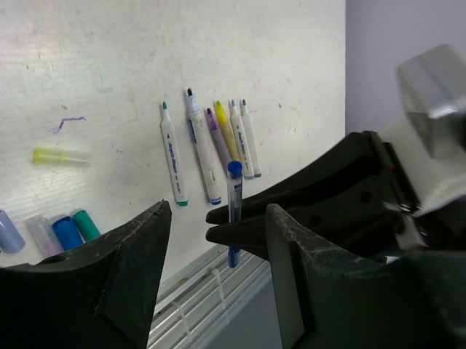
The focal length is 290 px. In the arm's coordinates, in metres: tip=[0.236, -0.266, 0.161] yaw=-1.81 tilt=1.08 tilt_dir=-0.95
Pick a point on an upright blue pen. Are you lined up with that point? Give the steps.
Upright blue pen: at (234, 190)
Going straight down, the gripper lands at: (89, 180)
Gap right in the image ≈ 0.021 m
Gap up in the image ≈ 0.005 m, ignoring height (the point only appears below the landing spot because of the viewpoint)
Image right, in the arm's axes = (cos(yaw), sin(yaw)) = (cos(-1.81), sin(-1.81)) = (-0.237, -0.972)
Image up, in the arm's axes = (-sin(yaw), cos(yaw)) = (0.972, -0.237)
Move = gap right × image right + gap up × image up = 0.021 × (-0.237, -0.972) + 0.005 × (0.972, -0.237) = (0.000, -0.022) m
New position = tip + move = (0.236, -0.266) + (0.000, -0.022) = (0.236, -0.288) m
Length of the move = √(0.000² + (-0.022)²) = 0.022 m
Lined up (within 0.02 m)? 0.022 ≥ 0.02, so no
